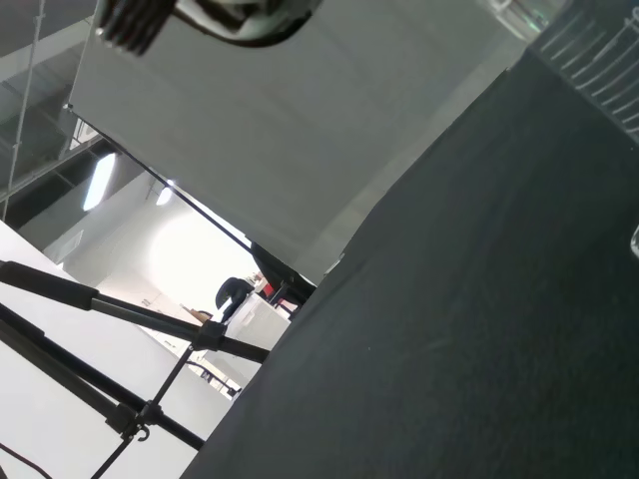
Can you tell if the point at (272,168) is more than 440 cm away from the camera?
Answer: No
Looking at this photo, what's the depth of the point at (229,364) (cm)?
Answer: About 223.2 cm
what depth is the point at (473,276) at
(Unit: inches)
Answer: About 10.4 in
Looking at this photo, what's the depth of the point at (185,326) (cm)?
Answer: About 80.8 cm
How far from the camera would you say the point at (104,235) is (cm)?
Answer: About 632.8 cm
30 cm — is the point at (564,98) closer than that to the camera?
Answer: No
